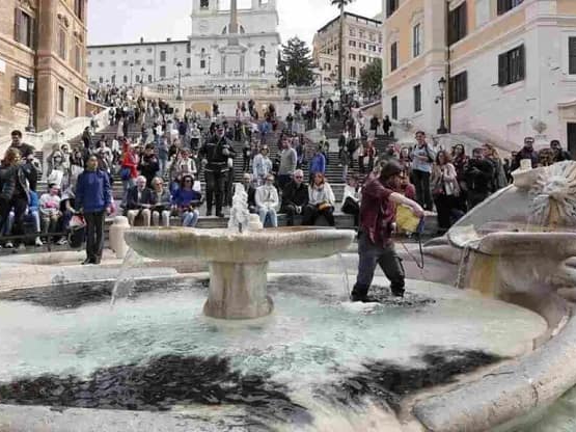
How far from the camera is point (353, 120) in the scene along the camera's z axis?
2943cm

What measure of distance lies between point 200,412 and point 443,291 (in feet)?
13.9

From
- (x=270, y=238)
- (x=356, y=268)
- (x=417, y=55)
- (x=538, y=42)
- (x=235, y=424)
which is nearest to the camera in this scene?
(x=235, y=424)

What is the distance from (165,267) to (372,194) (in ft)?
11.2

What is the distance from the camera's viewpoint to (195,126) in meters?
31.2

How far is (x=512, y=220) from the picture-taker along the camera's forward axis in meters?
6.82

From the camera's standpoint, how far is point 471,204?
35.5ft

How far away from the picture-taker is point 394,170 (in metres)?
5.73

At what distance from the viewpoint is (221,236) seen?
440 centimetres

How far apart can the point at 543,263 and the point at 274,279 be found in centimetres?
331

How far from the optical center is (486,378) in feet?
9.33

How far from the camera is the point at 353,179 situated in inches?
525

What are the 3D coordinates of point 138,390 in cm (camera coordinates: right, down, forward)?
(-80, 94, 322)

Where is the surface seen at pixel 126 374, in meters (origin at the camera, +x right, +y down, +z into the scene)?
(-0.96, 0.94, 3.55)

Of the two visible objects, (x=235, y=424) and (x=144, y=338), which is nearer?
(x=235, y=424)

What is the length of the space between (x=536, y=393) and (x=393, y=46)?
3609 centimetres

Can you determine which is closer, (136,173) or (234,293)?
(234,293)

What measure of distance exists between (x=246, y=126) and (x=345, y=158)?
36.3 feet

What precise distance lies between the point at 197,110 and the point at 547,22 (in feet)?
154

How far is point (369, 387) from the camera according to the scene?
3.16m

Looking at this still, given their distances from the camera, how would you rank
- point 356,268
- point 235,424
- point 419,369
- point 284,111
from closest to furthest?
point 235,424, point 419,369, point 356,268, point 284,111

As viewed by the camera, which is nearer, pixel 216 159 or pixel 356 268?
pixel 356 268

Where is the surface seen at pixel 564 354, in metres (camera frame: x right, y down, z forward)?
(1.49, 0.75, 3.12)
